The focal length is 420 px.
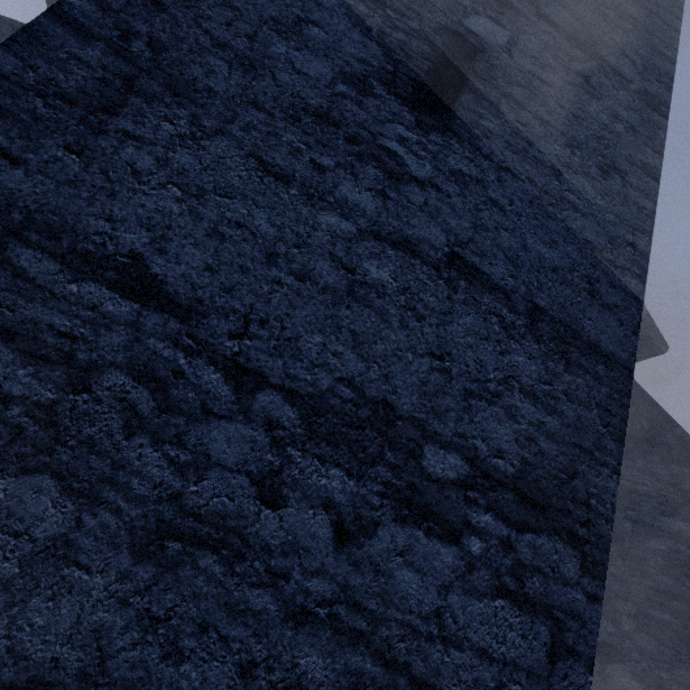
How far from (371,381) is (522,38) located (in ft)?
9.32

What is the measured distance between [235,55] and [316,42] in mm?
499

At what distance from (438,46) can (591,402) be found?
2.34 metres

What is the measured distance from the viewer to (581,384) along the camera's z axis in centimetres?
219

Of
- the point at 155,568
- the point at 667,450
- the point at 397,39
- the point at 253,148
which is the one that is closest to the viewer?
the point at 155,568

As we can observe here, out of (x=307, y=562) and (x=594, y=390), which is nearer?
(x=307, y=562)

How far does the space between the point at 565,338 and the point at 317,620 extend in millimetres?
1817

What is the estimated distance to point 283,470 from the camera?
5.16ft

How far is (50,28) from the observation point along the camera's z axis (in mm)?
1880

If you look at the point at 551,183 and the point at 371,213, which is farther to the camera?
the point at 551,183

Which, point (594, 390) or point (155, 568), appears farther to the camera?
point (594, 390)

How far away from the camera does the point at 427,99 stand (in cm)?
253

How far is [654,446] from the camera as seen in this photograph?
190 inches

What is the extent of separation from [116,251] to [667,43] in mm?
4709

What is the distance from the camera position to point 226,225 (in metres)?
1.84

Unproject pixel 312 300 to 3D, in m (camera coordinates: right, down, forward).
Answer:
(-0.15, -0.19, 1.85)

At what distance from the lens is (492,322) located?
2136mm

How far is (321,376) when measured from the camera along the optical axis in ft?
5.74

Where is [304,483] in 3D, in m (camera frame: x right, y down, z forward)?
(-0.16, 0.54, 1.58)

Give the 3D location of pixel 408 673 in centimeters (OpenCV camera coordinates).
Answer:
(23, 120, 148)

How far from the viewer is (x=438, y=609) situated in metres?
1.59

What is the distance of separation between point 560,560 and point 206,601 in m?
1.49

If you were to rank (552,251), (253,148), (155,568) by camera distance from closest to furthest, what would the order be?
(155,568) → (253,148) → (552,251)
